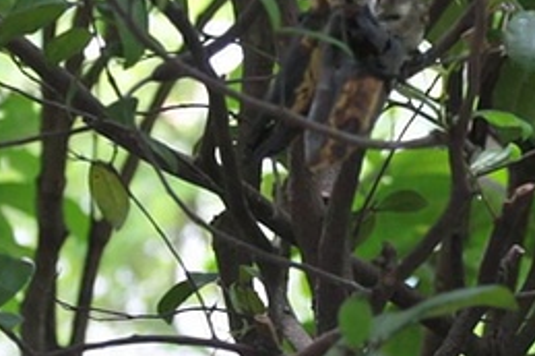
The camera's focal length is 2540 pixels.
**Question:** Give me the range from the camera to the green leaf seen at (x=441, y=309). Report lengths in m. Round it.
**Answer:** 2.09 m.

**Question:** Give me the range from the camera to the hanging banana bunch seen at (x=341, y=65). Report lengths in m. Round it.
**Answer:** 2.14 m.

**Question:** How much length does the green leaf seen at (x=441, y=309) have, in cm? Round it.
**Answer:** 12 cm.

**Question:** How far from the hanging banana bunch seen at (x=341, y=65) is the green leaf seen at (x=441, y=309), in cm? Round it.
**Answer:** 23 cm.

